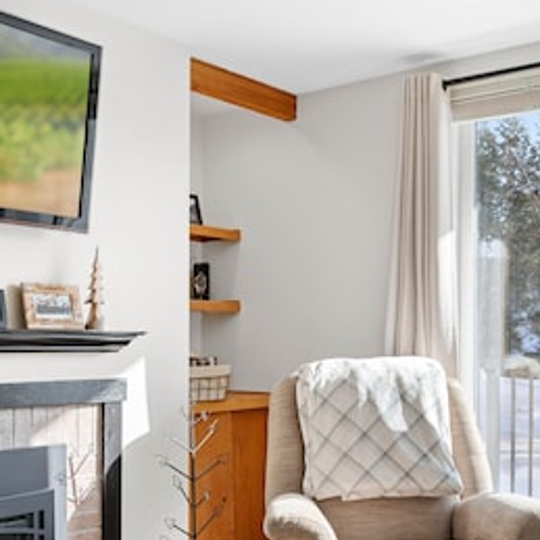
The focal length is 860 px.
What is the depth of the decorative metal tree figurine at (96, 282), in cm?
308.4
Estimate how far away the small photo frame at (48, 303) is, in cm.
294.3
